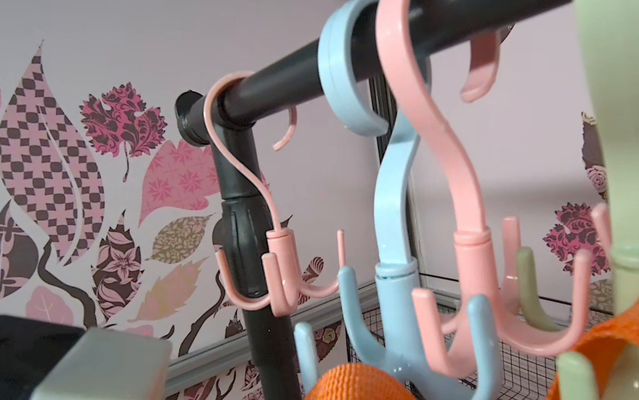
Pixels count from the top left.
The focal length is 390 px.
(1) distance camera pixel (547, 143)
(A) 44.5 cm (B) 26.9 cm
Solution: (A) 44.5 cm
(2) Is it pixel (568, 151) or pixel (423, 336) that's closer to the camera?
(A) pixel (568, 151) (B) pixel (423, 336)
Solution: (B) pixel (423, 336)
(3) the depth at pixel (591, 331)?
(A) 5.4 cm (B) 8.9 cm (C) 14.5 cm (D) 23.7 cm
Solution: (B) 8.9 cm
(4) How far apart, point to point, are pixel (423, 336) and pixel (547, 143)?
(A) 63.7 cm (B) 41.0 cm
Solution: (B) 41.0 cm
(5) What's the depth of pixel (11, 53) in this frame?
(A) 20.3 cm (B) 30.4 cm (C) 45.5 cm (D) 13.5 cm
Solution: (C) 45.5 cm
